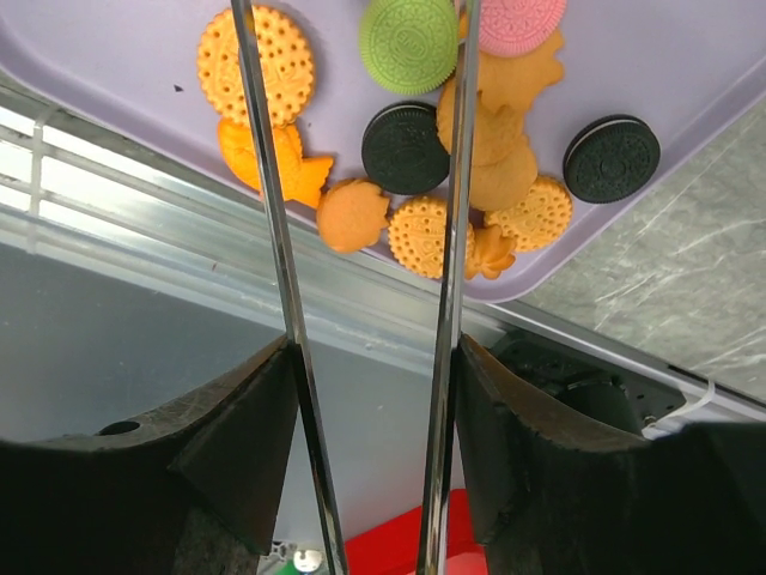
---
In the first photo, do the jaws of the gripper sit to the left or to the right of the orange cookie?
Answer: Left.
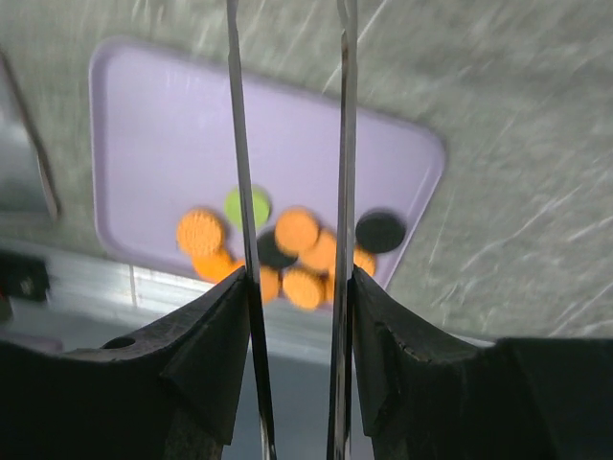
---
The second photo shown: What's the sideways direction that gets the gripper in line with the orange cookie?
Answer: Left.
